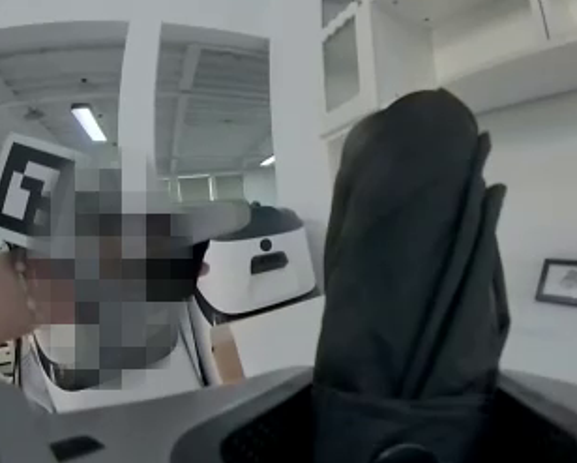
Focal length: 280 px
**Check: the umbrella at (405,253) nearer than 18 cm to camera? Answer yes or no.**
yes

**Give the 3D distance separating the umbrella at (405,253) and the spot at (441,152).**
As the crow flies, the umbrella at (405,253) to the spot at (441,152) is 3.8 cm.

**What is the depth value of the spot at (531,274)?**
The z-distance from the camera to the spot at (531,274) is 50.3 cm.

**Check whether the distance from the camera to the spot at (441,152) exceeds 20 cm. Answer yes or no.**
no

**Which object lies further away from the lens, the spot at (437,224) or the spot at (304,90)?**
Of the spot at (437,224) and the spot at (304,90), the more distant from the viewpoint is the spot at (304,90).

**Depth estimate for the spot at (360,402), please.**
From the look of it, the spot at (360,402) is 7.8 cm from the camera.

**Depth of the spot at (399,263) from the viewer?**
The range from the camera to the spot at (399,263) is 8.3 cm.

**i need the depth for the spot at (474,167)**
From the lens, the spot at (474,167) is about 8.0 cm away.

